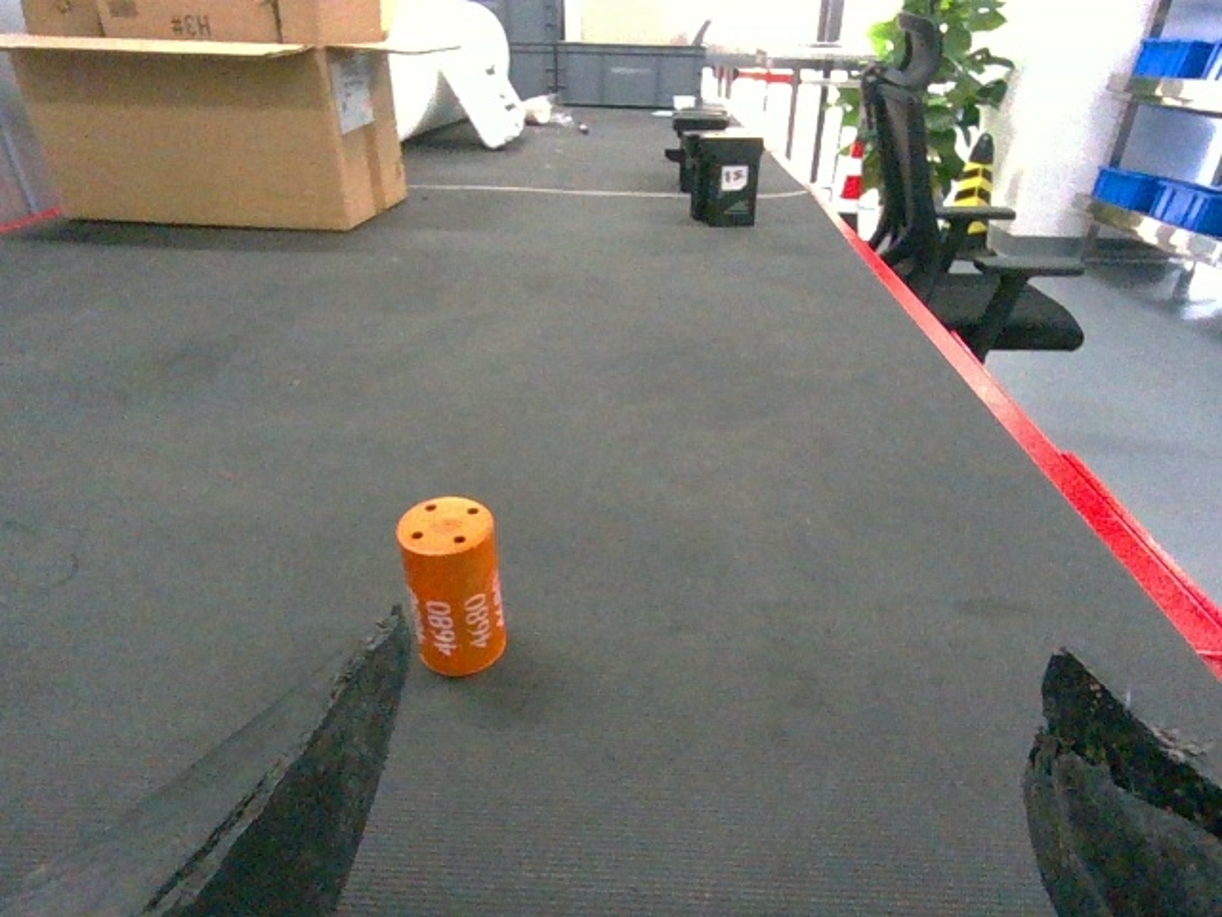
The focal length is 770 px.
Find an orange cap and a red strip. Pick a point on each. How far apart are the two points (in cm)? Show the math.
Orange cap: pixel (447, 533), depth ≈ 35.9 cm
Red strip: pixel (1173, 591), depth ≈ 46.4 cm
Offset in the image plane ≈ 41.8 cm
Depth offset = 46.4 − 35.9 = 10.5 cm
Distance = √(offset in the image plane² + depth offset²) = √(41.8² + 10.5²) = 43.1 cm
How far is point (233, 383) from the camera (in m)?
0.69
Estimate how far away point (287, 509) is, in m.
0.52
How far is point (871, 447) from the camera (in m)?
0.61
